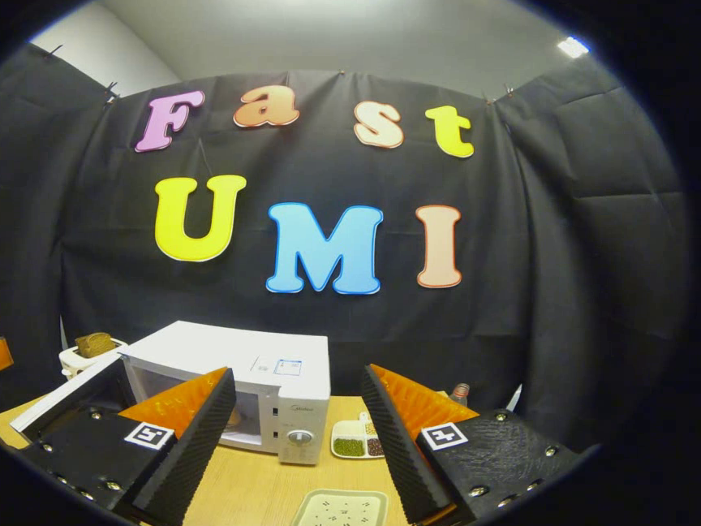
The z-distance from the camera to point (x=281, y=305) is 0.726 m.
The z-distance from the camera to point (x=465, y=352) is 0.800 m.
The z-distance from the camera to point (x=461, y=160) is 0.809 m.
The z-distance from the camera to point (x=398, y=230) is 0.773 m.
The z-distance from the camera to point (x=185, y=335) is 0.471 m.
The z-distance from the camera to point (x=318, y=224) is 0.739 m.
